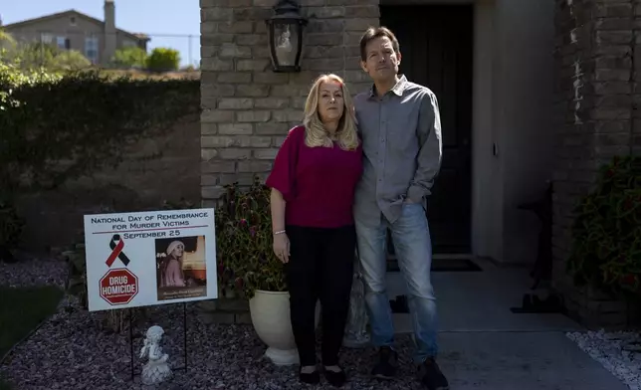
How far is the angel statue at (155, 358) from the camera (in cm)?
383.6
